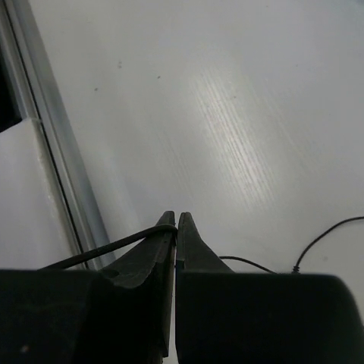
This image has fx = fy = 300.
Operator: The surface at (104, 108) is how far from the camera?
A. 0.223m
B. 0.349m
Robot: B
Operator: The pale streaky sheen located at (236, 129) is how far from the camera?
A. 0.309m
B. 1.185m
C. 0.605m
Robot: A
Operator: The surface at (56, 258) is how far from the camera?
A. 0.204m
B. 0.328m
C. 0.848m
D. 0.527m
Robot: B
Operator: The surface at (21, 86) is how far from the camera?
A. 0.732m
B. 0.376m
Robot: B
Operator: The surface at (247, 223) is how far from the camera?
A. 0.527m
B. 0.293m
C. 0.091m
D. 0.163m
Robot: B
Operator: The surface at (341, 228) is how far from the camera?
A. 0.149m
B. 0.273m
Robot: B
